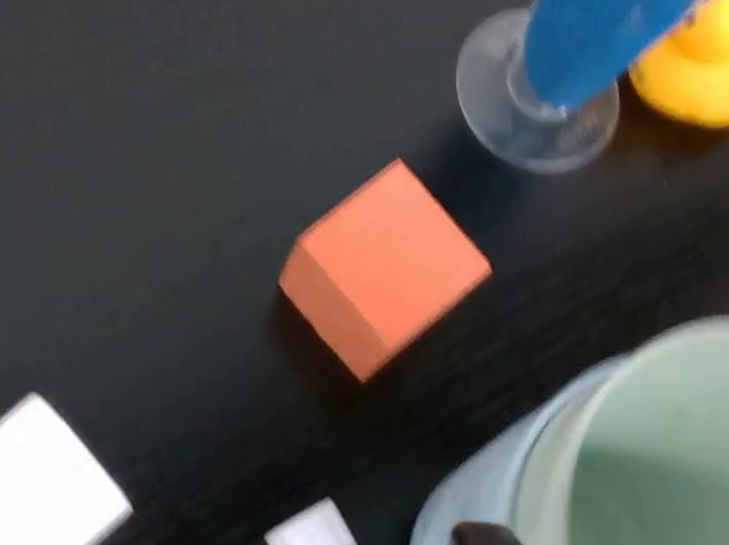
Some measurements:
- Which is horizontally closer to the image's left edge, the orange cube at 388,263 or the green cup?
- The orange cube.
- To crop the green cup out of this picture while leaving the orange cube at 388,263 in, which edge, right or left, should the crop come from?
- Right.
- If the photo were rotated 90 degrees clockwise, which would be further right: the green cup or the orange cube at 388,263?
- The orange cube.
